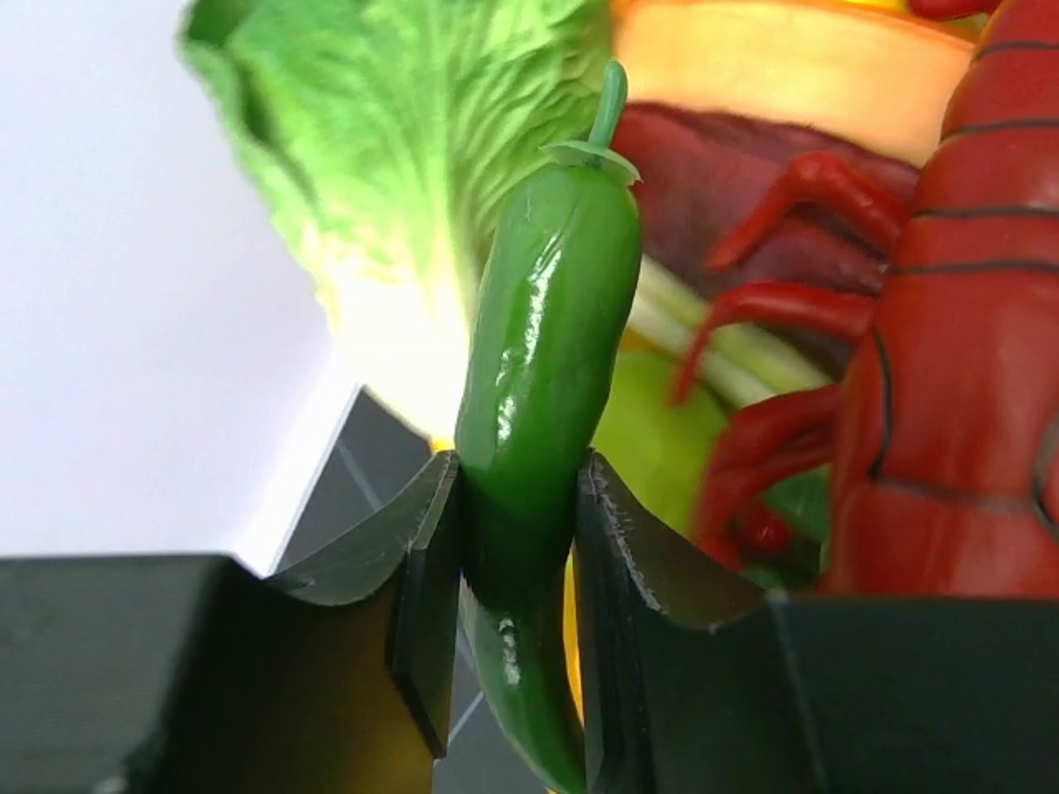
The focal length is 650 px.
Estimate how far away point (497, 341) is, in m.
0.12
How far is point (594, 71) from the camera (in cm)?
18.4
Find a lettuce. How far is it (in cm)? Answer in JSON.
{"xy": [388, 119], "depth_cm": 17.9}
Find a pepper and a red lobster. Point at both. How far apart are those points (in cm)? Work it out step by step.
Pepper: at (560, 277), depth ≈ 11.5 cm
Red lobster: at (935, 430), depth ≈ 10.6 cm
Offset across the image ≈ 6.7 cm
Depth offset = 11.5 - 10.6 = 0.9 cm
Total distance = √(offset across the image² + depth offset²) = √(6.7² + 0.9²) = 6.8 cm
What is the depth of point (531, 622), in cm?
13.1
